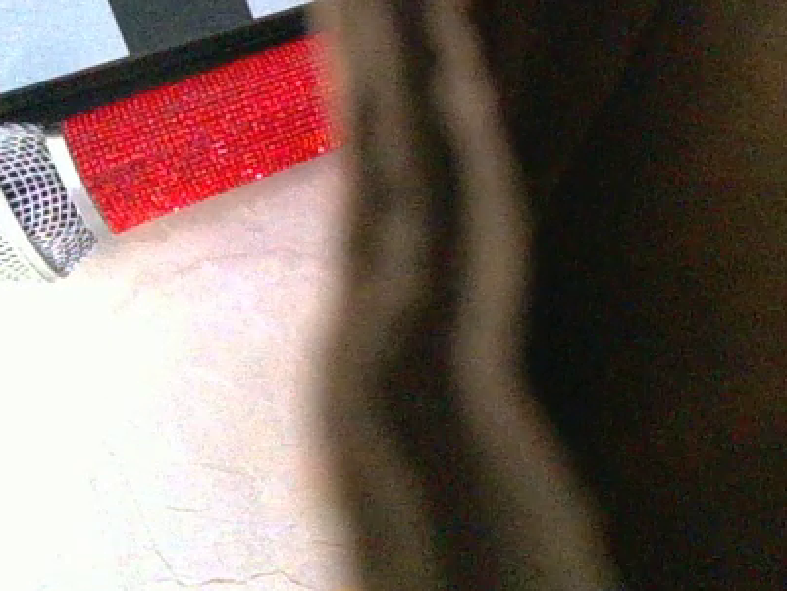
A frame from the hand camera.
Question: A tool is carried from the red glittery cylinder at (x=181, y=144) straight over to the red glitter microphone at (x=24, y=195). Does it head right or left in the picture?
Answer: left

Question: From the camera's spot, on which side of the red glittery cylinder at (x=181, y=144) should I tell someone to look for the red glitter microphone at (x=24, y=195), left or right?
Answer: left

